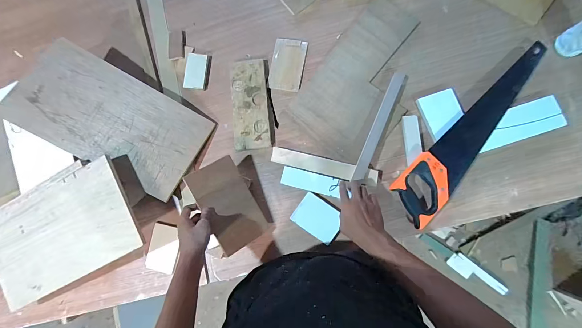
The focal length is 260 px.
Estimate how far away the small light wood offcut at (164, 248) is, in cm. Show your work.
Edges: (169, 223), (158, 271)
Actual size ≈ 12.9 cm
Apparent size = √((169 - 158)² + (271 - 223)²) = 49 px
Depth = focal length · actual size / apparent size = 260 · 12.9 / 49 = 68.4 cm
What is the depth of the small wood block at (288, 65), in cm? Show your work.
Edges: (292, 39), (282, 90)
Actual size ≈ 14.2 cm
Apparent size = √((292 - 282)² + (90 - 39)²) = 52 px
Depth = focal length · actual size / apparent size = 260 · 14.2 / 52 = 71.0 cm
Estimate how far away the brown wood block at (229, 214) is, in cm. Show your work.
Edges: (207, 165), (250, 243)
Actual size ≈ 20.2 cm
Apparent size = √((250 - 207)² + (243 - 165)²) = 89 px
Depth = focal length · actual size / apparent size = 260 · 20.2 / 89 = 59.0 cm
